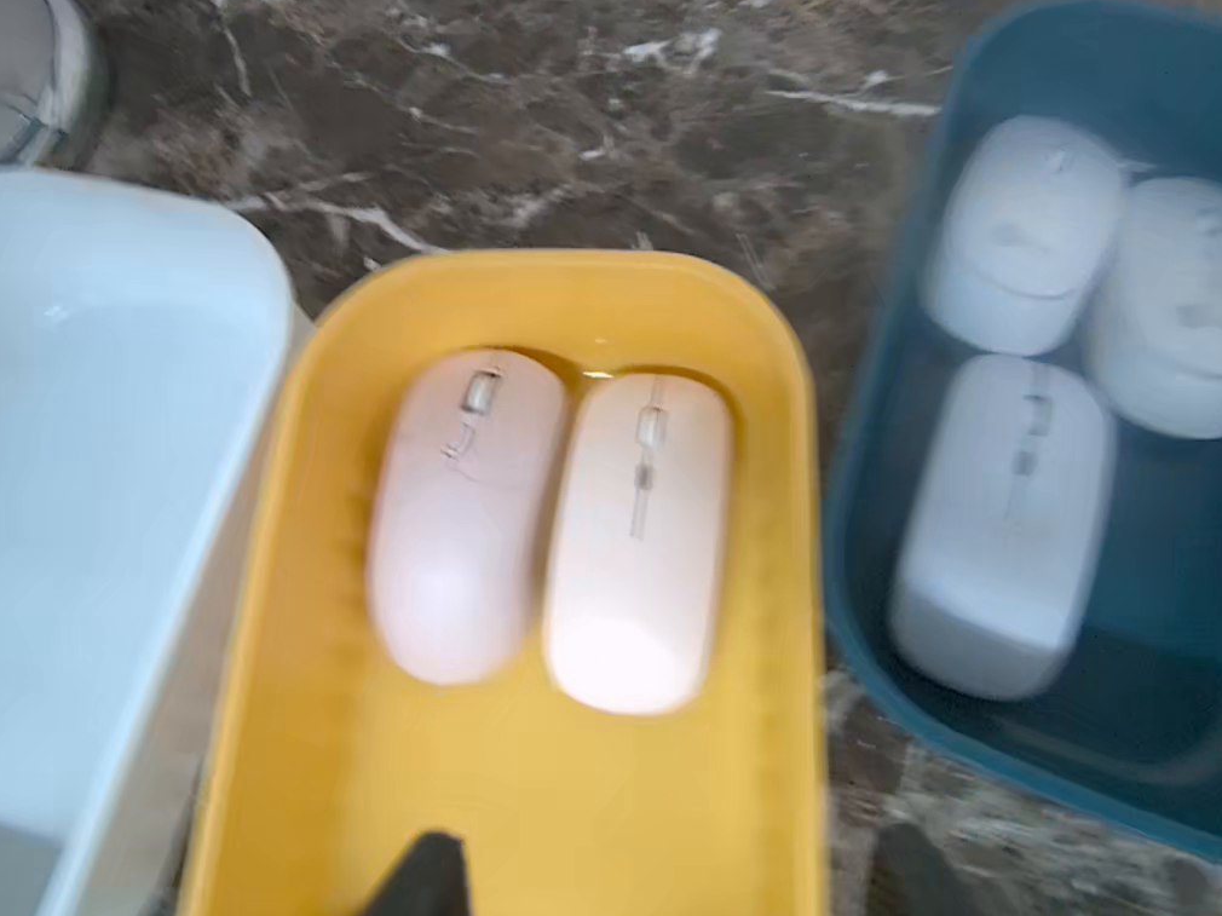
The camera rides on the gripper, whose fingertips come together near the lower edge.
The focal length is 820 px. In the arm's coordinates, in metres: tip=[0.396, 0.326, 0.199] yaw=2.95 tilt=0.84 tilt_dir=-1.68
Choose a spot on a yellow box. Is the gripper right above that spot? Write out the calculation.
Yellow box: at (644, 833)
Where the gripper would land: (723, 793)
Offset right in the picture ≈ -0.026 m
Offset up in the picture ≈ -0.011 m
Picture right, in the arm's axes = (cos(yaw), sin(yaw)) = (cos(2.95), sin(2.95)) = (-0.982, 0.190)
Picture up, in the arm's axes = (-sin(yaw), cos(yaw)) = (-0.190, -0.982)
Move = offset right * picture right + offset up * picture up = -0.026 * (-0.982, 0.190) + (-0.011) * (-0.190, -0.982) = (0.028, 0.006) m
New position = tip + move = (0.396, 0.326) + (0.028, 0.006) = (0.424, 0.332) m
Distance to move = sqrt(0.028^2 + 0.006^2) = 0.029 m
Lined up (within 0.02 m)? 0.029 >= 0.02, so no
